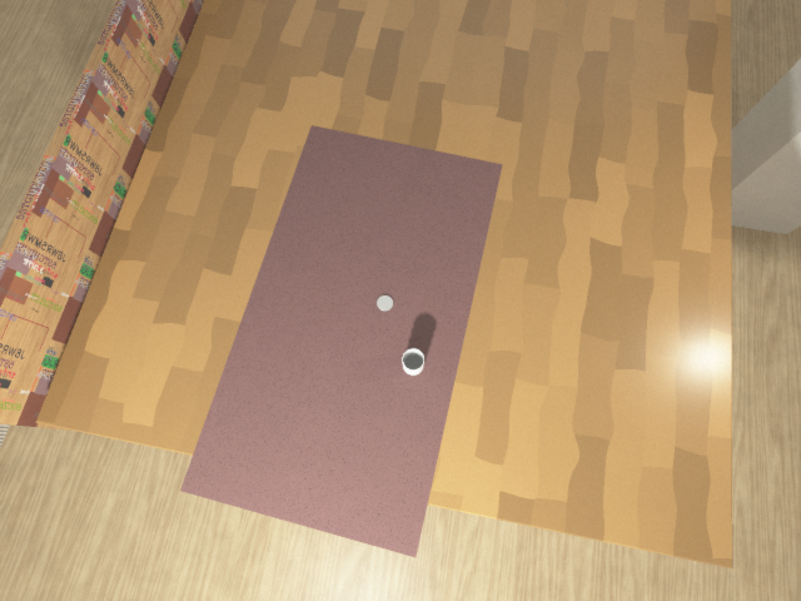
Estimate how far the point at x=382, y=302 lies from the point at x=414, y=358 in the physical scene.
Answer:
103 mm
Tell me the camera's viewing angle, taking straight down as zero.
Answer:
18 deg
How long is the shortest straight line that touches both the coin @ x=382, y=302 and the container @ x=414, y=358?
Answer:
78 mm
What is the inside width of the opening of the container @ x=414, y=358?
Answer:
30 mm
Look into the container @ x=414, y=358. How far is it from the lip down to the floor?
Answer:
37 mm
